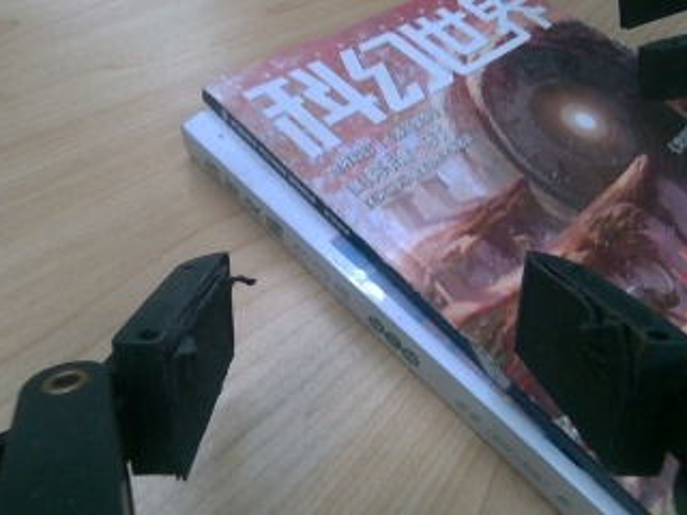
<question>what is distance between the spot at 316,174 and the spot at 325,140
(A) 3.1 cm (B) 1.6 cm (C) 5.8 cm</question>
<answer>(B)</answer>
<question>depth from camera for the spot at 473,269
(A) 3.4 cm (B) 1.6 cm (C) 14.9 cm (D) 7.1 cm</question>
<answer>(C)</answer>
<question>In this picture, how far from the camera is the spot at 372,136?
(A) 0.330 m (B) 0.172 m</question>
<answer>(B)</answer>
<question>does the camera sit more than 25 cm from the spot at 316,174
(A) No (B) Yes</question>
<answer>(A)</answer>
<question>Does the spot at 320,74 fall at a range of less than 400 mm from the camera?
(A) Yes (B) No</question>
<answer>(A)</answer>
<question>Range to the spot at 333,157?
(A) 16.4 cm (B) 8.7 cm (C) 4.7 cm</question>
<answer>(A)</answer>
